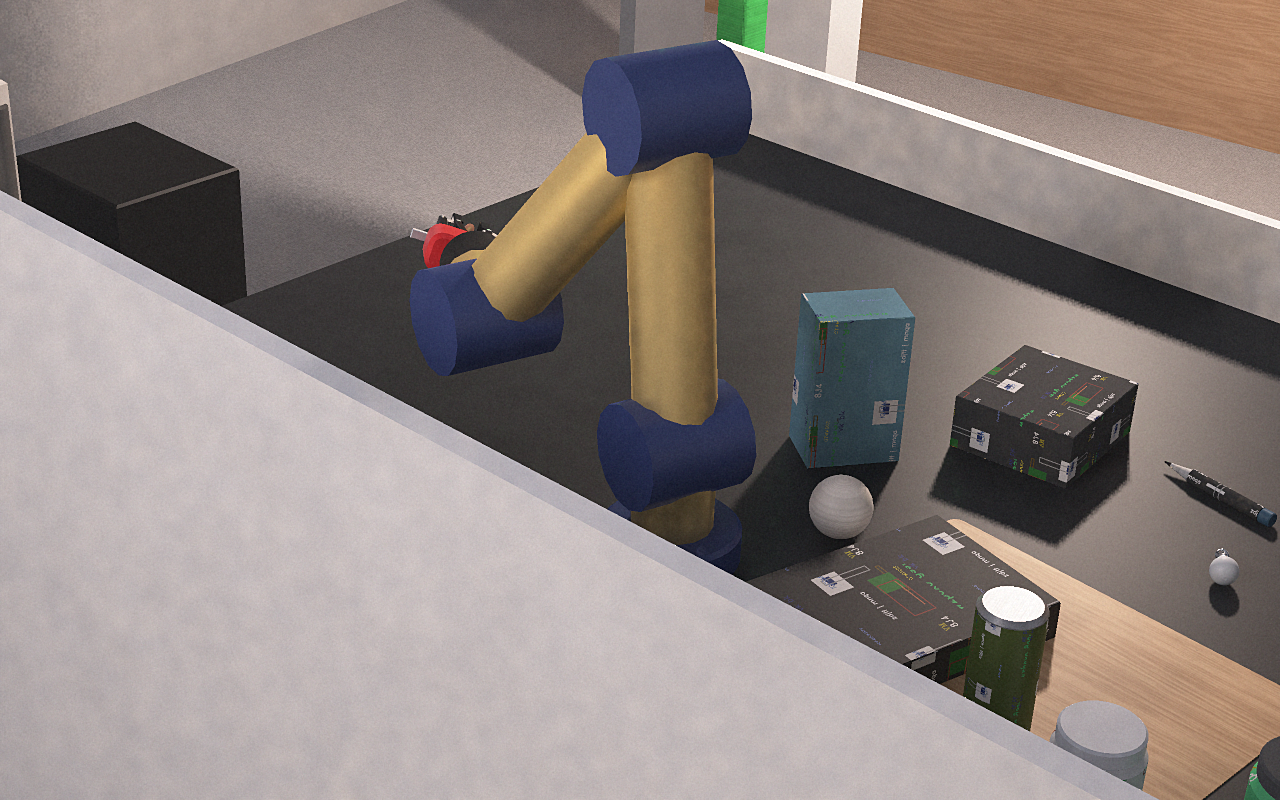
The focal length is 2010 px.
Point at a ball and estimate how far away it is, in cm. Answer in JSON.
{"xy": [841, 507], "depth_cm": 174.6}
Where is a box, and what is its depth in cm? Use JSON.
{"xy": [851, 377], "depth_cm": 184.6}
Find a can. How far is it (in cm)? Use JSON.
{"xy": [1007, 653], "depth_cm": 145.4}
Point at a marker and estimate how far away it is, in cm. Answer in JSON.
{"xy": [1226, 495], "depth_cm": 185.1}
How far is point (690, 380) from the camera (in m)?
1.635
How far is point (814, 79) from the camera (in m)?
2.525
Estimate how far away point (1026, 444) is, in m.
1.878
